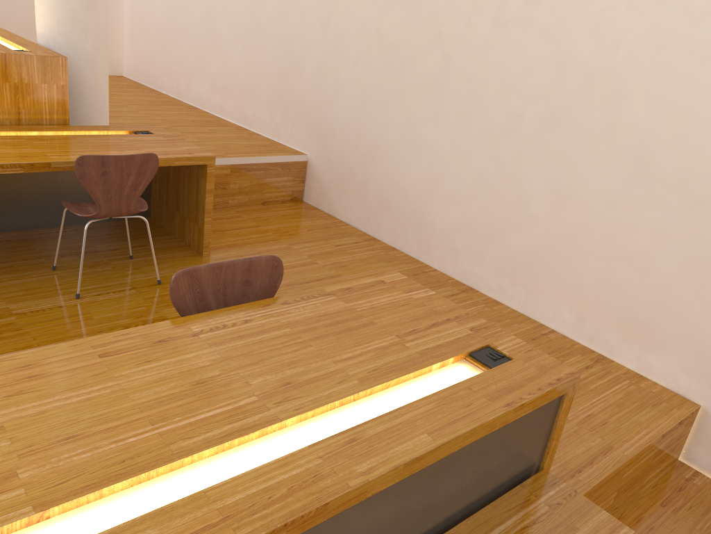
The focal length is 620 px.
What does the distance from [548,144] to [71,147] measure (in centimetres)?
248

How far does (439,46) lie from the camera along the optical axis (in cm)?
371

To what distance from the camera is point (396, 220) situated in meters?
4.20

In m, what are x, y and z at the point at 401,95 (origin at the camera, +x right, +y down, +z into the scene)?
(0.30, -1.11, 3.99)

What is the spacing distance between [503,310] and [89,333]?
7.16 ft

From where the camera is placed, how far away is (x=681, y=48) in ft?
8.88

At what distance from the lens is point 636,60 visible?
2.86m

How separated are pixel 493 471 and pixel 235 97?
463 centimetres

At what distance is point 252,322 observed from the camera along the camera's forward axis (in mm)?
1730

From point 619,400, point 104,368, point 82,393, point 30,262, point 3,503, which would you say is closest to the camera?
point 3,503

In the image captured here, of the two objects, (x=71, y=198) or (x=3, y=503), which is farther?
(x=71, y=198)

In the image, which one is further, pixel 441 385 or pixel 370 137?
pixel 370 137

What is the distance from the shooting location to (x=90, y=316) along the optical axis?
2.82 m

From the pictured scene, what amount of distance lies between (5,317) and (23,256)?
2.24 feet

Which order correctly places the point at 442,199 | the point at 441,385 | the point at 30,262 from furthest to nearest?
the point at 442,199, the point at 30,262, the point at 441,385

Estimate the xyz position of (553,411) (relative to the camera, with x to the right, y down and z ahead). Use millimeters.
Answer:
(559, 408, 1735)

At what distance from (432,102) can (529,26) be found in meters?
0.76

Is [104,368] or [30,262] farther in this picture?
[30,262]

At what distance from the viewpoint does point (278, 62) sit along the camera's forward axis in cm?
494

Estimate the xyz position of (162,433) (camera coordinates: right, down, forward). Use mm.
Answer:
(-391, 337, 1249)

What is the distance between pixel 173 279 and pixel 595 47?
2.37 m

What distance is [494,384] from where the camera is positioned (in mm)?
1609

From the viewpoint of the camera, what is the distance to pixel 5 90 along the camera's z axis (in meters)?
3.33
